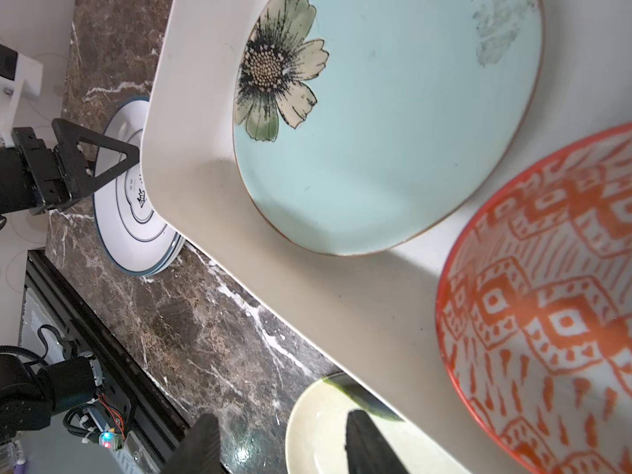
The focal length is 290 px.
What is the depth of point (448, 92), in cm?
18.0
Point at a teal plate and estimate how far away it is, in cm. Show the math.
Location: (384, 95)
Opposite edges: (234, 127), (517, 127)
Size in the image = 517 - 234 = 283 px
True size ≈ 19.2 cm
Depth = focal length × true size / size in the image = 290 × 19.2 / 283 = 19.7 cm
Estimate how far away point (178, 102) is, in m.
0.235
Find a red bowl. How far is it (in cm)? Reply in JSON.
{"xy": [570, 307], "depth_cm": 13.1}
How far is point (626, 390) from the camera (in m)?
0.121
